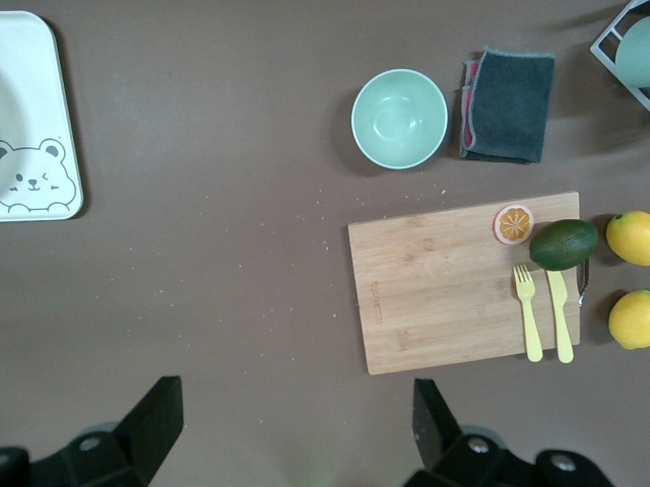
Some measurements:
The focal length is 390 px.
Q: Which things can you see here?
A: A cutting board, an avocado, two yellow fruits, a citrus slice, a fork, a knife, a green bowl, folded cloths, a bear tray, part of a white rack with a green item, and black gripper parts.
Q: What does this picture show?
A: It shows a grey tabletop seen from above, with a wooden cutting board, some fruit, cutlery, a bowl, folded cloths and a bear-patterned tray, and black gripper parts at the bottom edge.
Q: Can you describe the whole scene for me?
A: A wooden cutting board lies on a grey surface with an avocado, a citrus slice design, and a pale yellow fork and knife on it, while two yellow lemon-like fruits sit to its right. Above the board are a mint green bowl and a stack of folded cloths, with part of a white rack in the top right corner and a white tray with a bear drawing on the left. Small white crumbs are scattered across the surface, and two black gripper parts reach in from the bottom.
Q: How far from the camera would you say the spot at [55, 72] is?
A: 51.8 centimeters
